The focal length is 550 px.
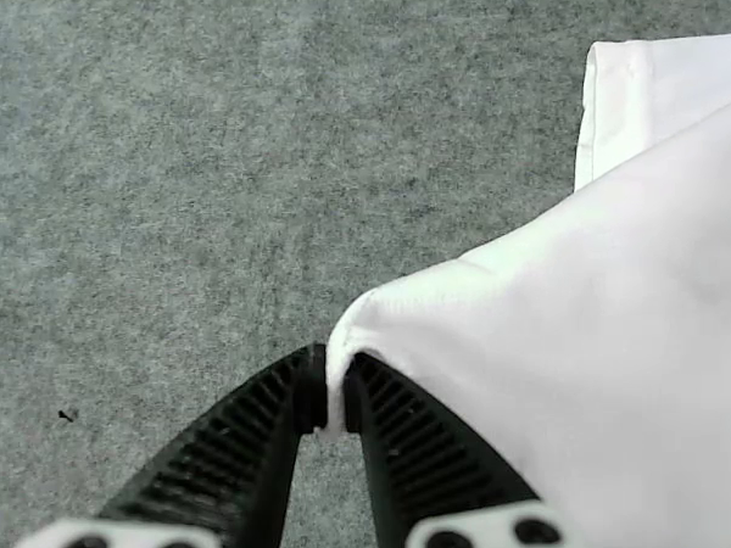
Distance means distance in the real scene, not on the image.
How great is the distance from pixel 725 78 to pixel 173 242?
21.8 centimetres

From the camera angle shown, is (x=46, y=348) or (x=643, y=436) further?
(x=46, y=348)

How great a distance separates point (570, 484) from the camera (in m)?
0.15

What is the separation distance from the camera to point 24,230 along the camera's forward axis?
0.26 meters

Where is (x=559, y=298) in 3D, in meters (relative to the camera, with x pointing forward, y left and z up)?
(0.160, -0.055, -0.007)

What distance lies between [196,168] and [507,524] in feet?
0.68

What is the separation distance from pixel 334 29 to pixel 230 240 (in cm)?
10.3

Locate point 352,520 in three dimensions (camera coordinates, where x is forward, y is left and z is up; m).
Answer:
(0.190, 0.004, -0.084)

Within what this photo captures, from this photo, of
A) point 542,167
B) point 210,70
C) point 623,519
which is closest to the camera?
point 623,519

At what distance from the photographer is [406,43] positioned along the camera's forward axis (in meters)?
0.23

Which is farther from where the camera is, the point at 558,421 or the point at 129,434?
the point at 129,434

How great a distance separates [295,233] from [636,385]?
131 mm

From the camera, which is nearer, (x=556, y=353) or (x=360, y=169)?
(x=556, y=353)

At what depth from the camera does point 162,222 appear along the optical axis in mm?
239

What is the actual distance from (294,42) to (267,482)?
0.689ft

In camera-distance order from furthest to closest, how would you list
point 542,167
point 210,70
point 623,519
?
point 210,70, point 542,167, point 623,519

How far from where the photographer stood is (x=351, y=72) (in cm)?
23.6

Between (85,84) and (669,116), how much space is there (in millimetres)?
258

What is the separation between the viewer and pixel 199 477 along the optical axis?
8.6cm

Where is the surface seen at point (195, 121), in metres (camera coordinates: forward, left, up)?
(0.249, 0.077, 0.069)

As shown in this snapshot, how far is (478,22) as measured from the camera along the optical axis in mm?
227

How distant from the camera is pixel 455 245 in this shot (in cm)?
20.5

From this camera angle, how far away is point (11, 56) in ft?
0.95
